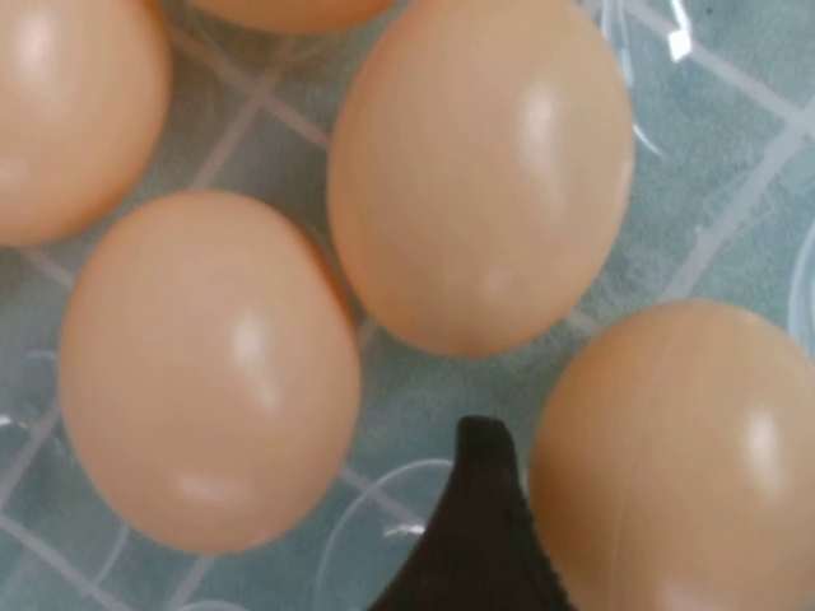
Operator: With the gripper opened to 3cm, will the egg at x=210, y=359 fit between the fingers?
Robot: No.
